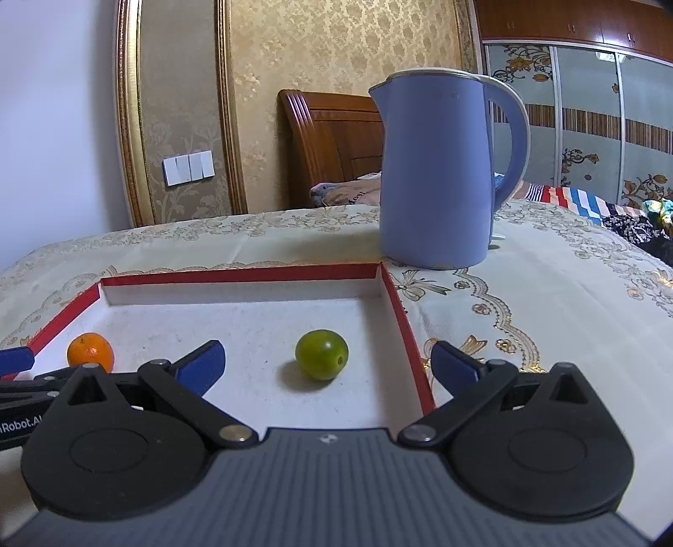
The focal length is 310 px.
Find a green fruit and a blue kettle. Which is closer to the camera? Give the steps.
Green fruit: pixel (321, 354), depth ≈ 19.1 cm
Blue kettle: pixel (437, 168), depth ≈ 31.7 cm
Depths: 19.1 < 31.7
Closer: green fruit
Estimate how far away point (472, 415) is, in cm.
6.1
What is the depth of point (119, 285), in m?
0.30
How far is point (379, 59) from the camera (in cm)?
147.1
